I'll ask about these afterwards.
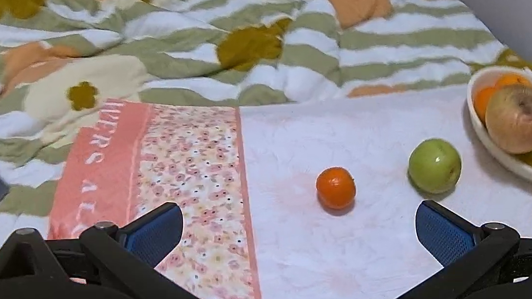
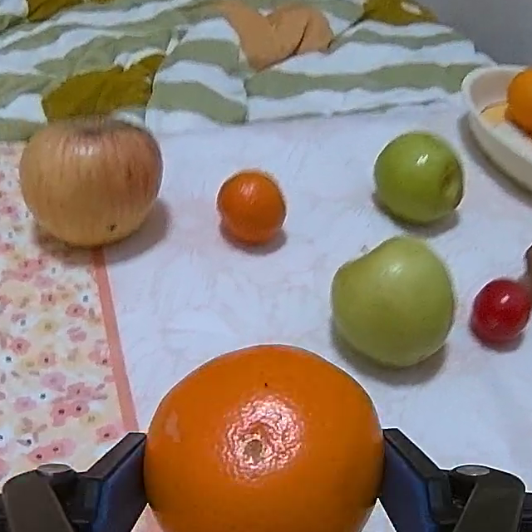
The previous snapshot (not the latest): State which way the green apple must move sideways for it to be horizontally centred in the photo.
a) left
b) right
a
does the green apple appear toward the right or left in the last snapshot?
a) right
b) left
a
